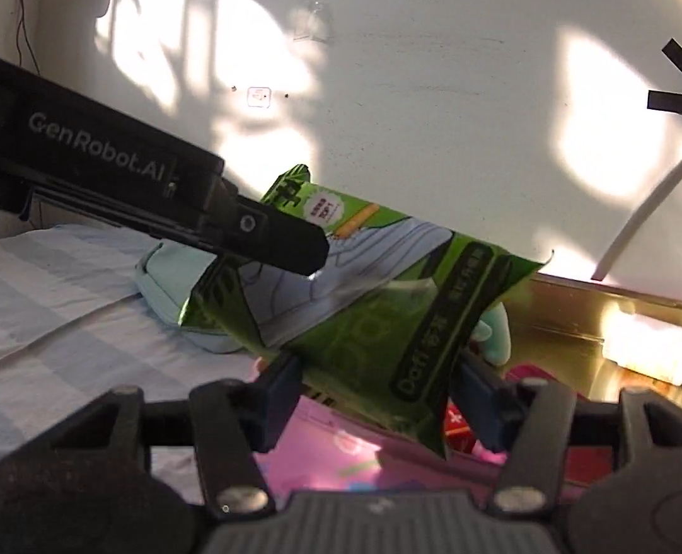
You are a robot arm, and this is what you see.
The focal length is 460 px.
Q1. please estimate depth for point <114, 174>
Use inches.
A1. about 3.5 in

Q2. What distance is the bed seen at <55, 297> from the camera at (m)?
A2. about 0.442 m

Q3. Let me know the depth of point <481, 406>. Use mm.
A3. about 104 mm

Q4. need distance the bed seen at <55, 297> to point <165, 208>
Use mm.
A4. about 444 mm

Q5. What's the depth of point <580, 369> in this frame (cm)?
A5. about 37.6 cm

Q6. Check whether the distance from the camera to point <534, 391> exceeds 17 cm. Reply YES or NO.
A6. NO

